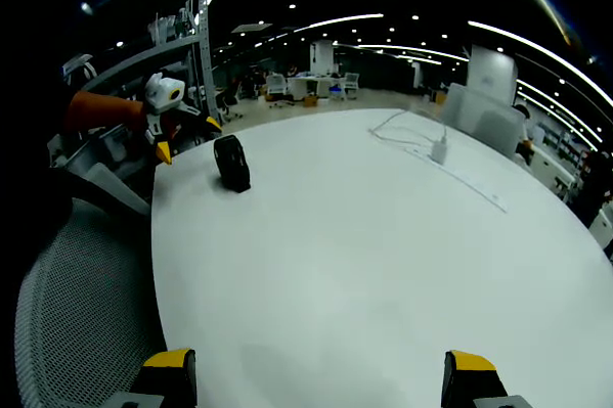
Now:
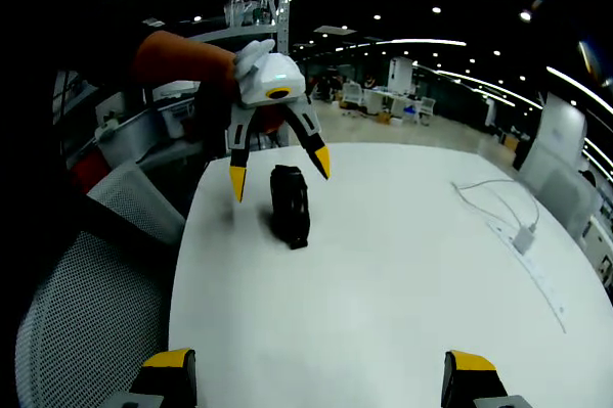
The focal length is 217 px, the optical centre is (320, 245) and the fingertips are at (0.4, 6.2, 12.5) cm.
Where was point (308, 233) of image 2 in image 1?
[249, 178]
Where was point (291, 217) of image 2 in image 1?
[234, 171]
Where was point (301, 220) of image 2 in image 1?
[242, 170]
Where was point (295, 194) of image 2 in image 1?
[233, 151]
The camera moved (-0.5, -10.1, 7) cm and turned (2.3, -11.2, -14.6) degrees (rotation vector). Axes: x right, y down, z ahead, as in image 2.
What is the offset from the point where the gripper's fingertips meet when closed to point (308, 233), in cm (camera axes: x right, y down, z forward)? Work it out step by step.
In image 1: (249, 178)
Lens distortion: too large to triangulate
Depth ≈ 29.0 cm
Right of the camera = (x − centre x) × depth ÷ focal length = (308 − 320) × 29.0 ÷ 217 = -1.6 cm
Down from the camera = (y − centre y) × depth ÷ focal length = (233 − 245) × 29.0 ÷ 217 = -1.6 cm
Offset = (right, down, depth) − fingertips = (-1.6, -1.6, 29.0) − (0.4, 6.2, 12.5) = (-2.0, -7.8, 16.5) cm
Between the fingers? no
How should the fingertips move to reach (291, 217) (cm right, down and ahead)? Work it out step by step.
In image 1: (234, 171)
Lens distortion: too large to triangulate
Depth ≈ 27.8 cm
Right of the camera = (x − centre x) × depth ÷ focal length = (291 − 320) × 27.8 ÷ 217 = -3.7 cm
Down from the camera = (y − centre y) × depth ÷ focal length = (217 − 245) × 27.8 ÷ 217 = -3.6 cm
Offset = (right, down, depth) − fingertips = (-3.7, -3.6, 27.8) − (0.4, 6.2, 12.5) = (-4.1, -9.8, 15.3) cm
Between the fingers? no
